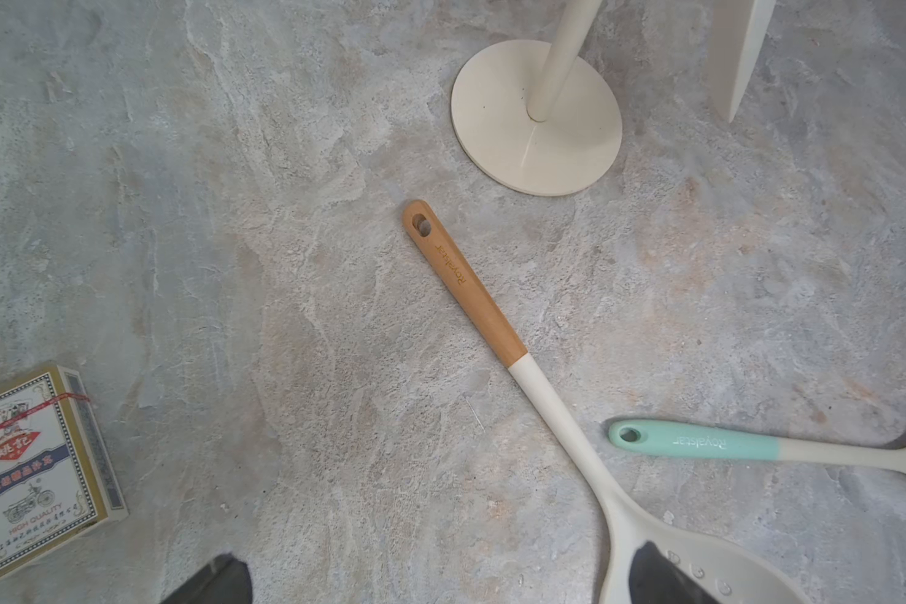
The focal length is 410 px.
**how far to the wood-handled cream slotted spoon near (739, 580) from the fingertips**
My estimate: 25.3 cm.

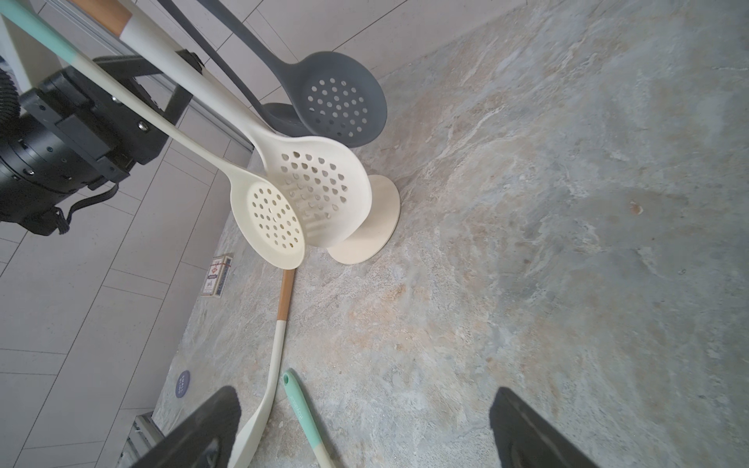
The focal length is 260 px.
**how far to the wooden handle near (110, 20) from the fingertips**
My estimate: 24.3 cm.

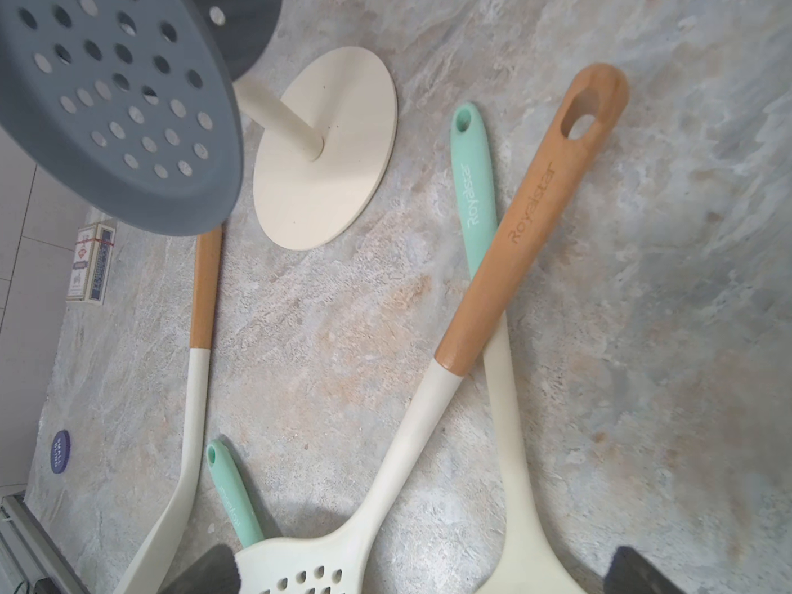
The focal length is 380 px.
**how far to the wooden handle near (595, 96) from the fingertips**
My estimate: 16.0 cm.

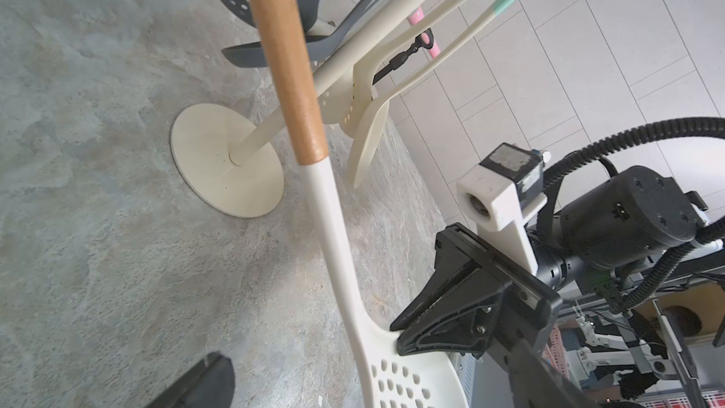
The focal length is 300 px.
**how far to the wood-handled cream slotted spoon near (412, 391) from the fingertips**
My estimate: 14.4 cm.

